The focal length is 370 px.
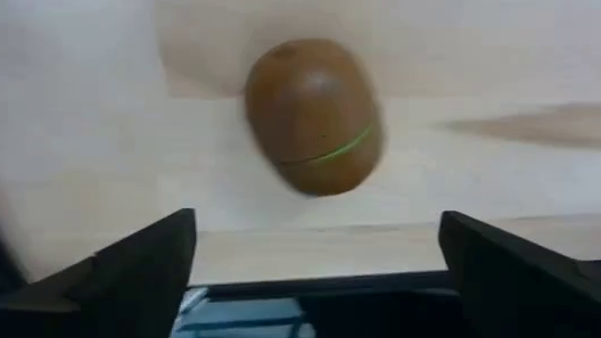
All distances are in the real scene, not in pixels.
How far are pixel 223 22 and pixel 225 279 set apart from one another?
0.190 m

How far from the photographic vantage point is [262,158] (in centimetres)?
20.2

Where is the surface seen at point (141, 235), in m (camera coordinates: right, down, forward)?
(-0.036, 0.015, 0.083)

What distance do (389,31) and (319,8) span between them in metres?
0.034

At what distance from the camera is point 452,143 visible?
0.215 metres

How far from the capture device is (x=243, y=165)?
203 millimetres

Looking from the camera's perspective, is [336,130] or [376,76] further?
[376,76]

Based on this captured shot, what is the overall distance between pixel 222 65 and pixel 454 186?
164 mm

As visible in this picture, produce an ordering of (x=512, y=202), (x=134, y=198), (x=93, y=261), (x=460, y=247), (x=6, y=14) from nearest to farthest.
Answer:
(x=93, y=261)
(x=460, y=247)
(x=6, y=14)
(x=134, y=198)
(x=512, y=202)

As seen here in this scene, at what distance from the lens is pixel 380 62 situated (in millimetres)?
173

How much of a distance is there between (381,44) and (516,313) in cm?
12.5

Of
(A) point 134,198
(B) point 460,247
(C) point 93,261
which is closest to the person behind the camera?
(C) point 93,261

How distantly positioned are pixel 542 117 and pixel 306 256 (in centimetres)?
17.0

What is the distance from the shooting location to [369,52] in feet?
0.554

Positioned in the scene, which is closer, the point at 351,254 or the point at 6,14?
the point at 6,14

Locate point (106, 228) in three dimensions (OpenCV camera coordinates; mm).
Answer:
(-119, 36, 220)

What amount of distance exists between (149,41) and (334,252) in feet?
0.608

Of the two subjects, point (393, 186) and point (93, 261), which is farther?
point (393, 186)

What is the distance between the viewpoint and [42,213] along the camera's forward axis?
0.204 metres

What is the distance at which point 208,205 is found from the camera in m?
0.220

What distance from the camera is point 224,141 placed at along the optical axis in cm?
19.0

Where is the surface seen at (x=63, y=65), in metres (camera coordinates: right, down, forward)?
(-0.101, -0.044, 0.150)

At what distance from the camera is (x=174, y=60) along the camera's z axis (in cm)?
15.7
